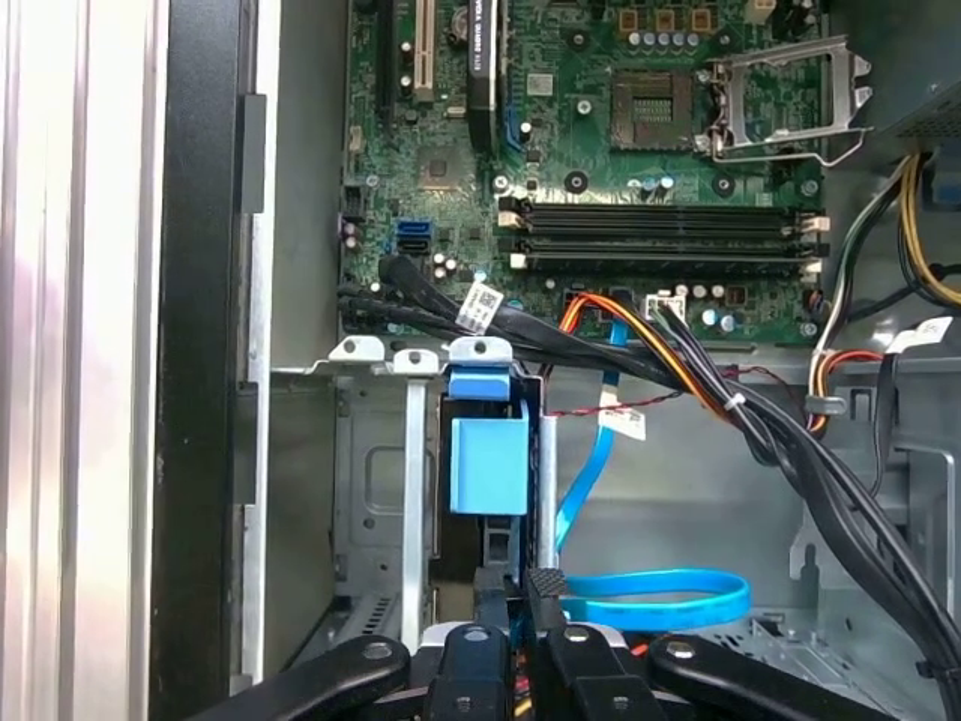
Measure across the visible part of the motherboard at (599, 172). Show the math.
True span ≈ 24.2 cm
Opposite edges: (344, 172), (820, 172)
Span in the image = 820 − 344 = 476 px
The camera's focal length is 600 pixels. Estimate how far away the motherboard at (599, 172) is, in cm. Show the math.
Depth = focal length × true span / span in the image = 600 × 24.2 / 476 = 30.5 cm
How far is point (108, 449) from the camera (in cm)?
32.9
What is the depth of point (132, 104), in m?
0.333
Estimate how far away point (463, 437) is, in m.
0.163
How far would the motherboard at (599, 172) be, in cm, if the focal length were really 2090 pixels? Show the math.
Depth = focal length × true span / span in the image = 2090 × 24.2 / 476 = 106.3 cm
